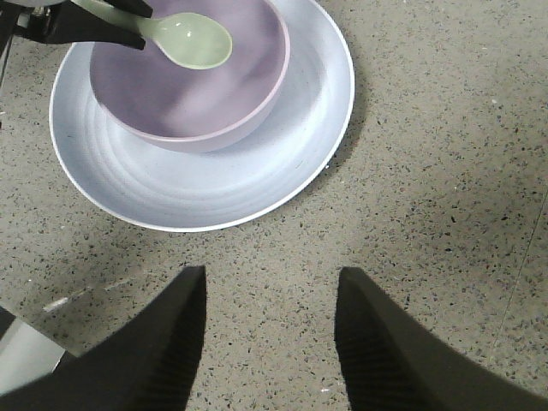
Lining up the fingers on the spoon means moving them 53 millimeters left and 63 millimeters up.
